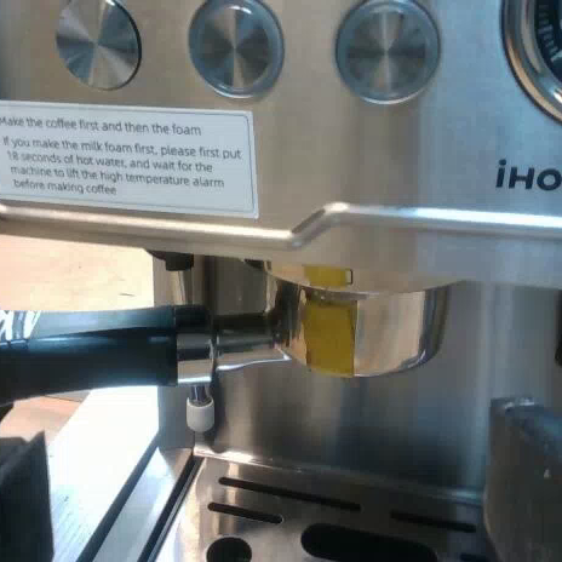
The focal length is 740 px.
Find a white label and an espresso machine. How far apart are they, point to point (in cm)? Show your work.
White label: at (102, 156), depth ~ 17.2 cm
Espresso machine: at (373, 193), depth ~ 15.8 cm
Gap across the image ~ 6.2 cm
Depth gap = 17.2 - 15.8 = 1.4 cm
Total distance = sqrt(gap across the image**2 + depth gap**2) = sqrt(6.2**2 + 1.4**2) = 6.4 cm
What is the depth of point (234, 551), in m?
0.314
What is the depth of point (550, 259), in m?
0.155
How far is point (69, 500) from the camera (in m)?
0.349
